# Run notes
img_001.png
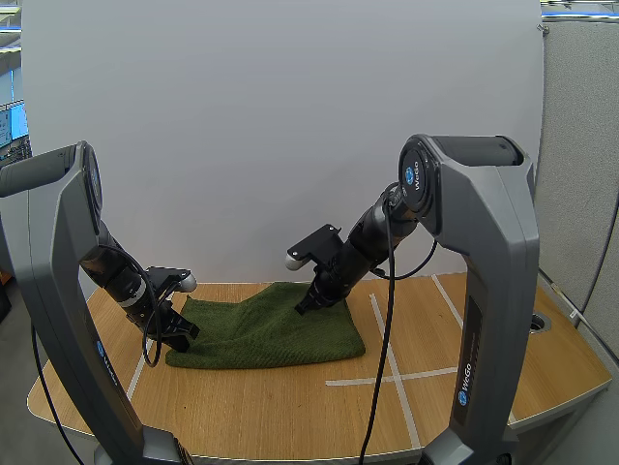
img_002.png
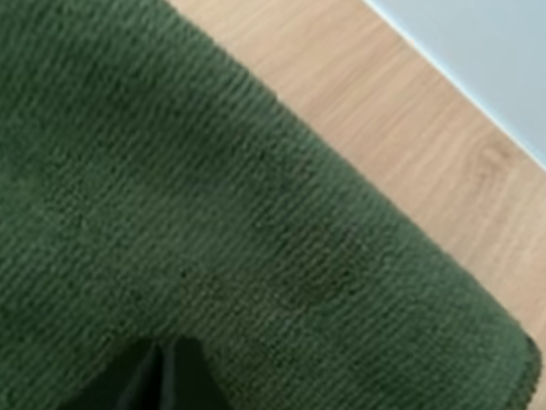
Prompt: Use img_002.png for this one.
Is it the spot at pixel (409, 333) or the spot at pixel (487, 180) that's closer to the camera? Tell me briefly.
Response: The spot at pixel (409, 333) is nearer the lens.

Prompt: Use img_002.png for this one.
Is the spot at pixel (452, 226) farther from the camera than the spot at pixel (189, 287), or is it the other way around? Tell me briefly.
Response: Looks like the spot at pixel (452, 226).

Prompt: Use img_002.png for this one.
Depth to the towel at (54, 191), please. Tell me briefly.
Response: Estimated at 12.5 cm.

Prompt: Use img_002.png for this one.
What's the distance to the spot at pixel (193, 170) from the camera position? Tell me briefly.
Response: Its depth is about 12.8 cm.

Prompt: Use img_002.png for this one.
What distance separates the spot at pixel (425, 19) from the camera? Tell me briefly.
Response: Roughly 19.2 cm from the viewpoint.

